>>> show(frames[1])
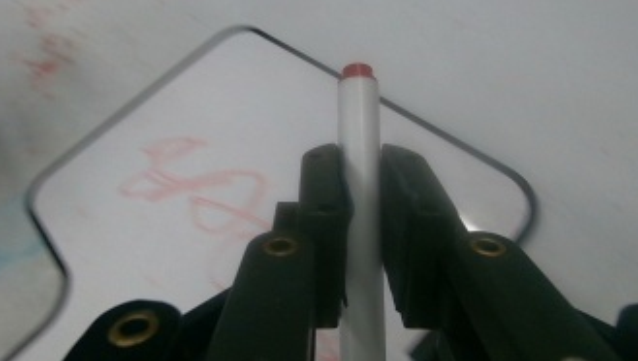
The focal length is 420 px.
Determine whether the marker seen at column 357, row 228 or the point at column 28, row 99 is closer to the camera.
marker seen at column 357, row 228

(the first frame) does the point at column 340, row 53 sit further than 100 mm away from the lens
yes

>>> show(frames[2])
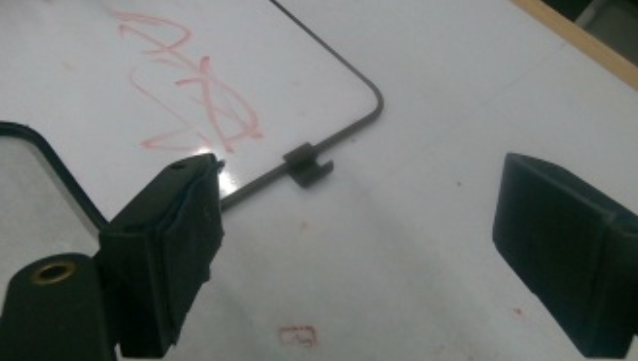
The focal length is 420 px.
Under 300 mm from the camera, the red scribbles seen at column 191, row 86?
yes

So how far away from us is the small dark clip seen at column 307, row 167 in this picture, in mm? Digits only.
197

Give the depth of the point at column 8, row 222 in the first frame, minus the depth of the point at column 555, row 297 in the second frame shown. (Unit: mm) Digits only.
142

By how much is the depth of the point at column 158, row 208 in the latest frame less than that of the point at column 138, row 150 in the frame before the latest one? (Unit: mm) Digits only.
150

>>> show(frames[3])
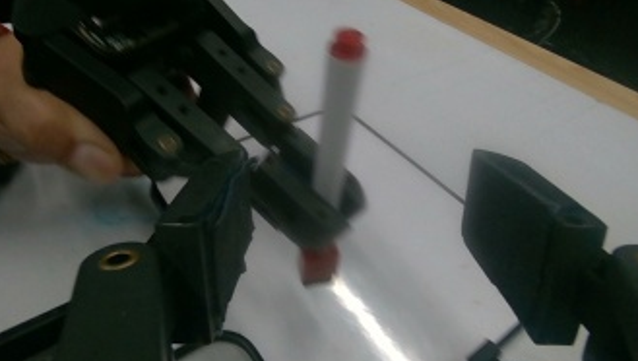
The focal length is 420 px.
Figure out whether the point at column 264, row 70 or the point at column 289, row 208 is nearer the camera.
point at column 289, row 208

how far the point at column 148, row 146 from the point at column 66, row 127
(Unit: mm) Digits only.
37

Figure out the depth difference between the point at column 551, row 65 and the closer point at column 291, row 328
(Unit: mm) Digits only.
262

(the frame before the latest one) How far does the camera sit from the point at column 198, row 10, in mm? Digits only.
246

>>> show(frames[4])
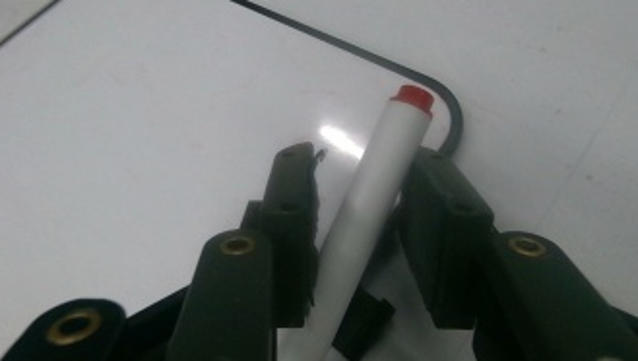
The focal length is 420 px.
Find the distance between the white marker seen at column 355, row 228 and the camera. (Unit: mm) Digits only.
90

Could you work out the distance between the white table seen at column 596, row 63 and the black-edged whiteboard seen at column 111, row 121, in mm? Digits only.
170

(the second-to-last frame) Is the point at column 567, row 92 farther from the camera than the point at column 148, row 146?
yes

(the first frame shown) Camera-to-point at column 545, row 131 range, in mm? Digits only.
179

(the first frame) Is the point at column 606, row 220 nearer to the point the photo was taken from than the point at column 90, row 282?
yes

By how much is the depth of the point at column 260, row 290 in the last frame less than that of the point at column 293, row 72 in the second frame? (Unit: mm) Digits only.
175

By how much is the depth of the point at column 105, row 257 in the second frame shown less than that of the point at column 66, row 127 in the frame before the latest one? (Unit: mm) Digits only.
88

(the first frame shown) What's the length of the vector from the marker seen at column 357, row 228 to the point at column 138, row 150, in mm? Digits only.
168

